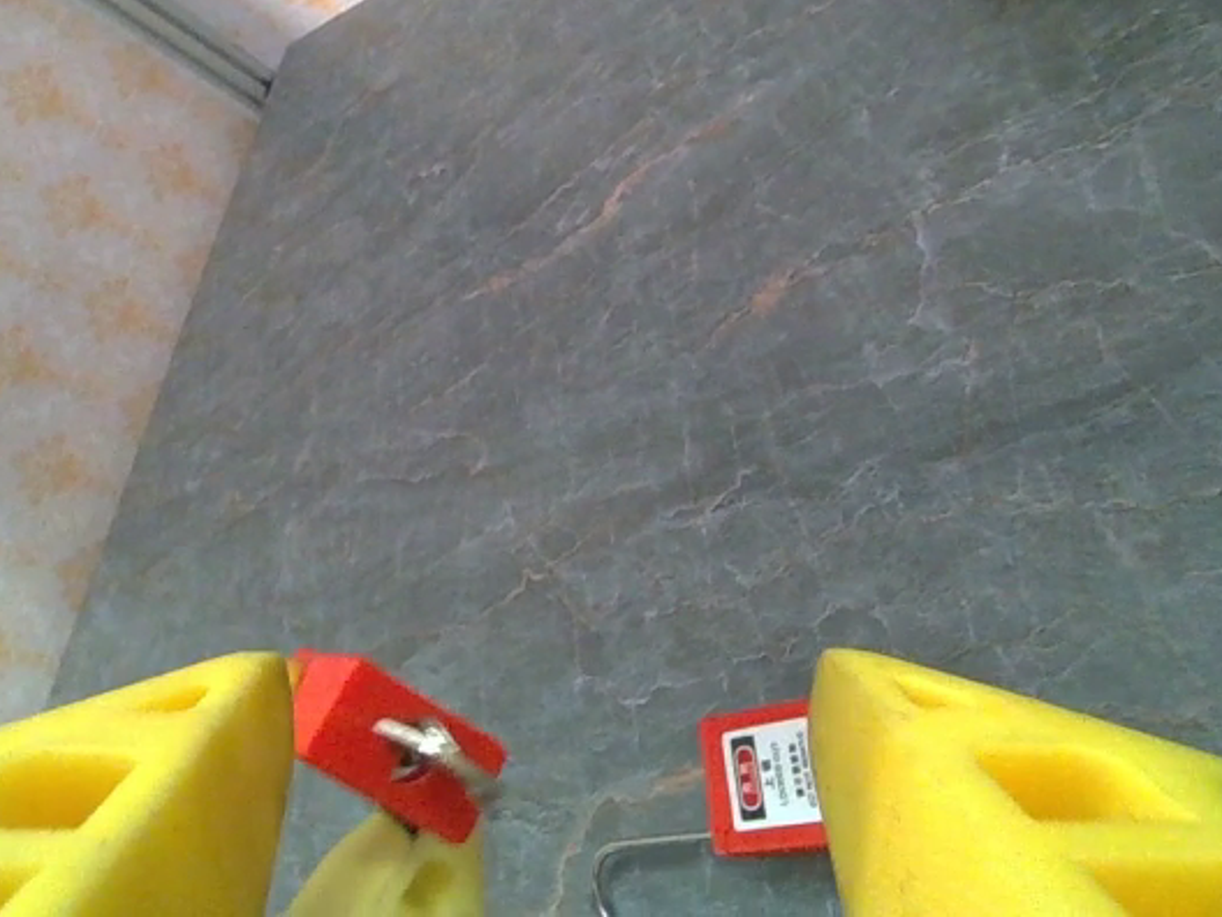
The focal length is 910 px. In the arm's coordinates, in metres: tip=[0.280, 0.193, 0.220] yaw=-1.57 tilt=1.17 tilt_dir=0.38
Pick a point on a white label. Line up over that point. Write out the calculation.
White label: at (767, 760)
Where the gripper would land: (1100, 831)
Offset right in the image ≈ -0.078 m
Offset up in the image ≈ 0.022 m
Image right, in the arm's axes = (cos(yaw), sin(yaw)) = (cos(-1.57), sin(-1.57)) = (0.001, -1.000)
Image up, in the arm's axes = (-sin(yaw), cos(yaw)) = (1.000, 0.001)
Move = offset right · image right + offset up · image up = -0.078 · (0.001, -1.000) + 0.022 · (1.000, 0.001) = (0.022, 0.078) m
Goal = tip + move = (0.280, 0.193) + (0.022, 0.078) = (0.302, 0.271) m
Distance to move = √(0.022² + 0.078²) = 0.081 m
Lined up before moving (within 0.02 m)? 0.081 ≥ 0.02, so no
